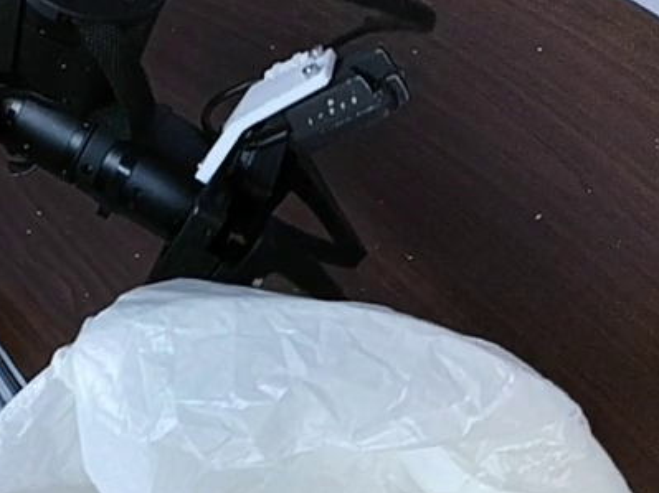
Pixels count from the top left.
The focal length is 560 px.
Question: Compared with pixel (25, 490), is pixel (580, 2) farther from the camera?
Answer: Yep

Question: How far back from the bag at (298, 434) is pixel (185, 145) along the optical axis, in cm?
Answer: Pixel (185, 145) is farther by 9.4 centimetres.

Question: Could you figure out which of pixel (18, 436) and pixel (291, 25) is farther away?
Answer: I think pixel (291, 25).

